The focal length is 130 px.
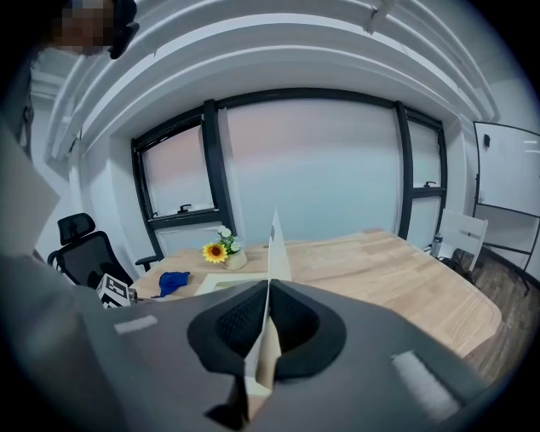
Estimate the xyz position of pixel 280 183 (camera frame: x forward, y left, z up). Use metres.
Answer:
(0.941, -0.080, 0.243)

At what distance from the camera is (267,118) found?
2.656 feet

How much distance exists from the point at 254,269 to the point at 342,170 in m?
0.93

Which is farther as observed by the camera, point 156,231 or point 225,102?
point 156,231

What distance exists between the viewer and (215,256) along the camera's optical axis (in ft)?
1.54

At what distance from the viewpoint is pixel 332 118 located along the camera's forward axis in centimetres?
78.0

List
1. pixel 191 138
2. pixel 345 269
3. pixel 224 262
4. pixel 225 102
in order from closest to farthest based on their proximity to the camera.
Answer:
pixel 345 269 < pixel 224 262 < pixel 225 102 < pixel 191 138

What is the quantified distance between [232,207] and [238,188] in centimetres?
15.8

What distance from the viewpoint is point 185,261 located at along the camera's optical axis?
1.974ft

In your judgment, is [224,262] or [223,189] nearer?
[224,262]

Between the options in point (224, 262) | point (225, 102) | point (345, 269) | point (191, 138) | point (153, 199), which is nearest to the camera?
point (345, 269)

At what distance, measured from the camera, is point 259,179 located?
942mm

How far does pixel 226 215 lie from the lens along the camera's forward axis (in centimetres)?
92.8

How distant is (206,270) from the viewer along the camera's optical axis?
51.7 cm

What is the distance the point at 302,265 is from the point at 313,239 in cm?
61.2

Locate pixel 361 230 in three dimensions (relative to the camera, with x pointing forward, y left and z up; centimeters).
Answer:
(100.7, -82.6, -13.0)

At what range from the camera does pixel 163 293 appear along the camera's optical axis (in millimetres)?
361

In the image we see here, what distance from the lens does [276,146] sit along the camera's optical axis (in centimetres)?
86.8

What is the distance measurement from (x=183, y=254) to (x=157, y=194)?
2.507 feet

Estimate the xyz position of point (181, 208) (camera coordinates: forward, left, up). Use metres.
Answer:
(1.012, 0.785, 0.069)

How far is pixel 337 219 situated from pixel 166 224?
1.51 metres

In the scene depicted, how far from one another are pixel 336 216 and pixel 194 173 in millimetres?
1217

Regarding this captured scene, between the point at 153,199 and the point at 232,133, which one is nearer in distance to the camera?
the point at 232,133
